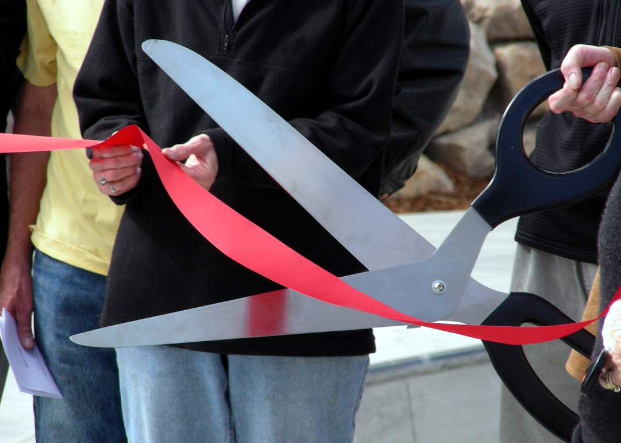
The actual distance between the blue jeans at column 73, row 360 and the gray pants at column 554, row 354 is close to 0.82 metres.
Tip to tip, the silver blade at column 326, row 208 measures about 0.56 metres.
Between the silver blade at column 326, row 208 and the scissor handle loop at column 521, row 366, the distance is 0.31 metres.
The silver blade at column 326, row 208 appears at a camera distance of 1.16 metres.
